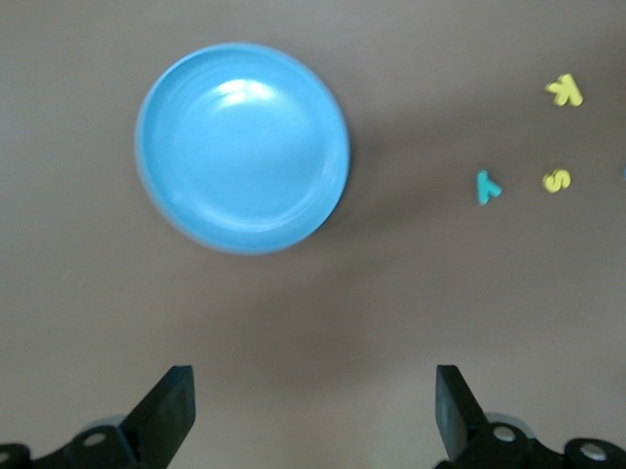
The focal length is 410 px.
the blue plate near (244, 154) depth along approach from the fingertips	10 inches
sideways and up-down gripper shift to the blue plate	3 inches left; 4 inches up
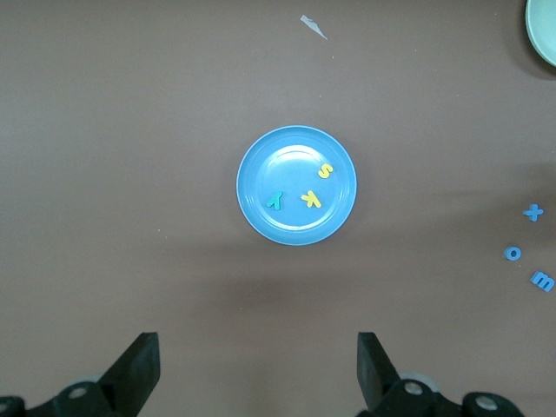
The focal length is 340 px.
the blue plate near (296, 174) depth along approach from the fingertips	16 inches
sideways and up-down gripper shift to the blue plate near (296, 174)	1 inch right; 4 inches up
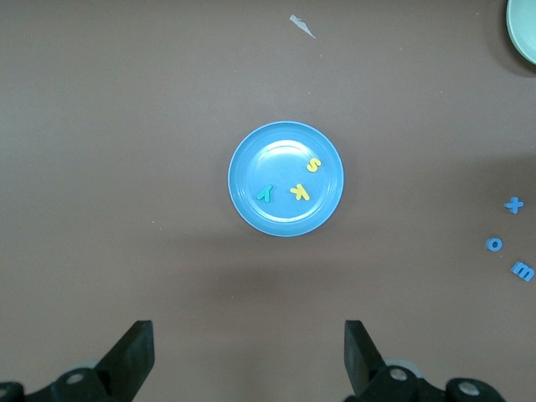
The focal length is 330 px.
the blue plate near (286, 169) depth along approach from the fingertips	16 inches
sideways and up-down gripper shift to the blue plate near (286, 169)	1 inch right; 3 inches up
